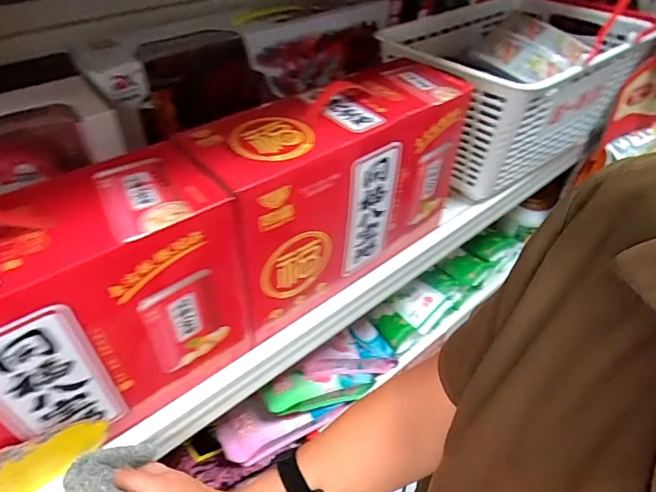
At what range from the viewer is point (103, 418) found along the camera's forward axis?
42.4cm

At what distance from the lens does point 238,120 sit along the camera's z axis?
0.470m

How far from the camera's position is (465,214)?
731mm

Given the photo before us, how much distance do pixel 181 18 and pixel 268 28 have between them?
138 millimetres

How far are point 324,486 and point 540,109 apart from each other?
21.80 inches

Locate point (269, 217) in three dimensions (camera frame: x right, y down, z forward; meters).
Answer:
(-0.058, -0.028, 0.424)

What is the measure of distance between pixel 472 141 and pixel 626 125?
0.407 meters

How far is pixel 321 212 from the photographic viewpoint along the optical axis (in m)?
0.473

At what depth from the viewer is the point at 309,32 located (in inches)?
25.56

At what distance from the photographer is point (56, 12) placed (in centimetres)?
59.2

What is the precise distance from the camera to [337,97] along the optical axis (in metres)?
0.498

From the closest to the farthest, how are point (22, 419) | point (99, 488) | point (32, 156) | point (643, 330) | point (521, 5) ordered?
point (643, 330) → point (22, 419) → point (99, 488) → point (32, 156) → point (521, 5)

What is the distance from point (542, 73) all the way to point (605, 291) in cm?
57.6

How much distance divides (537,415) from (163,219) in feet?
0.960

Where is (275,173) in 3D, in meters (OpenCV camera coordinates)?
(-0.049, -0.068, 0.404)

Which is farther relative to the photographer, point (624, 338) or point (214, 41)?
point (214, 41)

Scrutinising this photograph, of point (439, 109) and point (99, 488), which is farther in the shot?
point (439, 109)

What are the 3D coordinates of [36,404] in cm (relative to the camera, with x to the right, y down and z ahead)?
(-24.3, 13.2, 35.6)

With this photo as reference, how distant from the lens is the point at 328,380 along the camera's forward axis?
0.792m

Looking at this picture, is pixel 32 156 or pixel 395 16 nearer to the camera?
pixel 32 156

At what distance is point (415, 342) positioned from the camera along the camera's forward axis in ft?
3.064

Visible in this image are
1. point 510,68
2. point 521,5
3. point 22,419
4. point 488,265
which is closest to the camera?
point 22,419

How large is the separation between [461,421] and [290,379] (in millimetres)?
484
